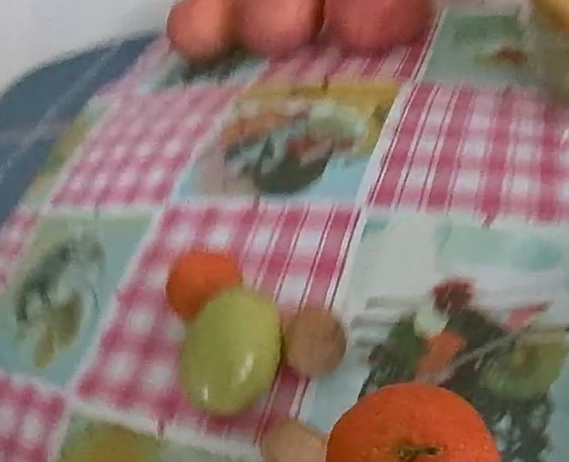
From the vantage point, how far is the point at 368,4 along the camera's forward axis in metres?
0.345

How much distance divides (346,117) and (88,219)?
0.182 meters

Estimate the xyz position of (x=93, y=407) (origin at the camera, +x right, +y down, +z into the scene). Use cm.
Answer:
(-9.9, 8.2, 23.7)

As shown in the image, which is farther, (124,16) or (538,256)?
(124,16)

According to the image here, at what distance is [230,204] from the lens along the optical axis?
29.7cm

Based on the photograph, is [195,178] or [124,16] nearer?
[195,178]

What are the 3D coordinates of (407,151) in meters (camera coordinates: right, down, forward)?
(0.066, -0.045, 0.281)

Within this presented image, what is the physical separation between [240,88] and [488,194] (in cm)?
21.8

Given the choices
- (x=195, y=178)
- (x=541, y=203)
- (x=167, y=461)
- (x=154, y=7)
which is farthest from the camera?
(x=154, y=7)

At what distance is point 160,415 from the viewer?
8.74 inches

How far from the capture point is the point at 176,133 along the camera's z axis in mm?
368

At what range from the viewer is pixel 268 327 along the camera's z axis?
20.0 centimetres

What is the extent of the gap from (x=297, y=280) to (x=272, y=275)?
14 millimetres

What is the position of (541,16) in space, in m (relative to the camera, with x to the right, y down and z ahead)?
(0.135, -0.131, 0.253)

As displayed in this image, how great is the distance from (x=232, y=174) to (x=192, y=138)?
63 mm

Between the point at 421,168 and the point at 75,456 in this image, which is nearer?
the point at 75,456

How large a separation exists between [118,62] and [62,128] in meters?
0.108

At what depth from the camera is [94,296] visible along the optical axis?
0.289 meters

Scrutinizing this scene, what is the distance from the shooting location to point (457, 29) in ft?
1.240

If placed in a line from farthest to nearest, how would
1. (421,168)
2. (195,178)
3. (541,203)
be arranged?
(195,178)
(421,168)
(541,203)

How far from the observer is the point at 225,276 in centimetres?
23.1

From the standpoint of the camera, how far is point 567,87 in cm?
26.8

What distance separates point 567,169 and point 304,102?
0.178 metres
